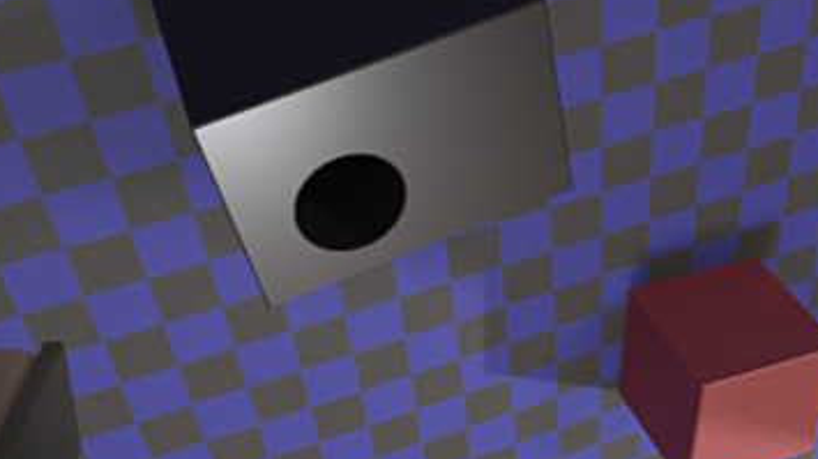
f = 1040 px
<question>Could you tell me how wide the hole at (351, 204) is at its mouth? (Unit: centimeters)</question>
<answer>2.1 cm</answer>
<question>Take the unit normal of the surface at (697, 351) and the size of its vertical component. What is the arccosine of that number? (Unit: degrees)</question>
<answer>90°</answer>
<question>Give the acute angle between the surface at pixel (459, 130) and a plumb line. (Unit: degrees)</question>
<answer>90°</answer>
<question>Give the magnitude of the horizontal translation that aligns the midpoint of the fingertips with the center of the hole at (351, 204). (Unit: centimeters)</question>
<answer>3.2 cm</answer>
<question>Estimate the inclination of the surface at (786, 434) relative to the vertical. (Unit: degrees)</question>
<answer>90°</answer>
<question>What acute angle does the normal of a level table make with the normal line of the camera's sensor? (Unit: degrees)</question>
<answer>40°</answer>
